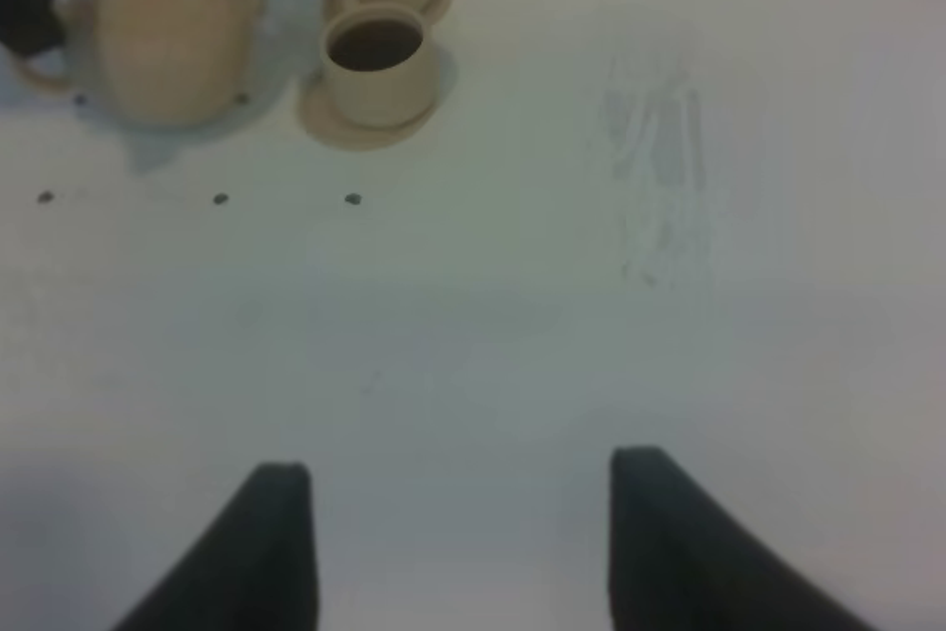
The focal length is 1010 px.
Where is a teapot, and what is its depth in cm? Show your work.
Position in the image: (159, 34)
Endpoints: (61, 15), (246, 65)
Span in the image = √((246 − 61)² + (65 − 15)²) = 192 px
Actual span ≈ 8.7 cm
Distance = focal length × actual span / span in the image = 1010 × 8.7 / 192 = 45.8 cm
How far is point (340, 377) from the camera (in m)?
0.405
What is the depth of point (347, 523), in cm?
36.2
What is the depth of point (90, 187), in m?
0.496
